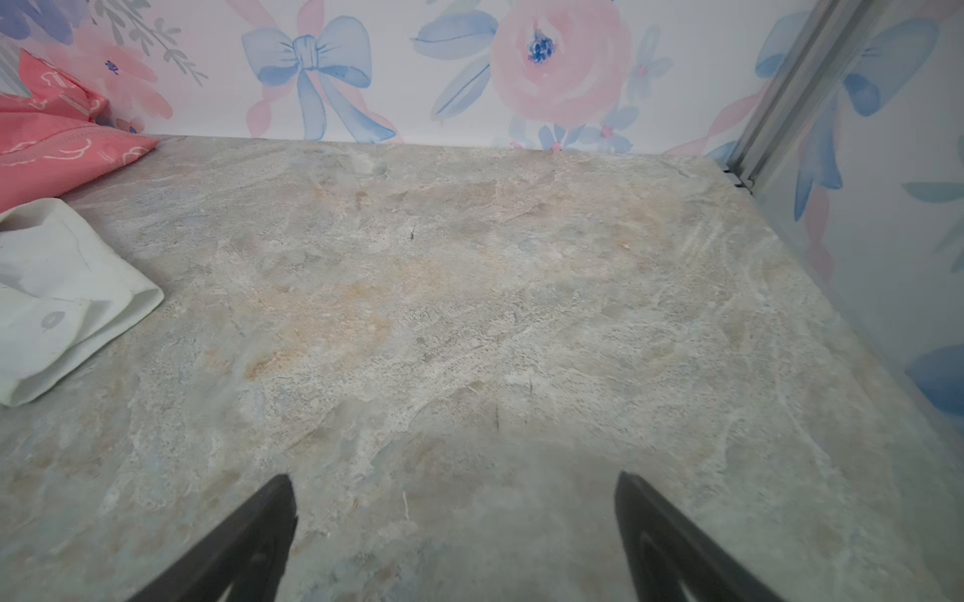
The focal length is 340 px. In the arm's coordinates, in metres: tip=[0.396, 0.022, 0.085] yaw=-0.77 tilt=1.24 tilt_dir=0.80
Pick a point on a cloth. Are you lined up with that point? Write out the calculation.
Cloth: pixel (75, 295)
Spot straight below the gripper: (452, 549)
Offset right in the image ≈ -0.257 m
Offset up in the image ≈ 0.134 m
Image right, in the arm's axes = (cos(yaw), sin(yaw)) = (cos(-0.77), sin(-0.77)) = (0.718, -0.696)
Image up, in the arm's axes = (-sin(yaw), cos(yaw)) = (0.696, 0.718)
Move = offset right × image right + offset up × image up = -0.257 × (0.718, -0.696) + 0.134 × (0.696, 0.718) = (-0.091, 0.275) m
Goal = tip + move = (0.396, 0.022) + (-0.091, 0.275) = (0.305, 0.297) m
Distance to move = √((-0.091)² + 0.275²) = 0.290 m
Lined up (within 0.02 m)? 0.290 ≥ 0.02, so no
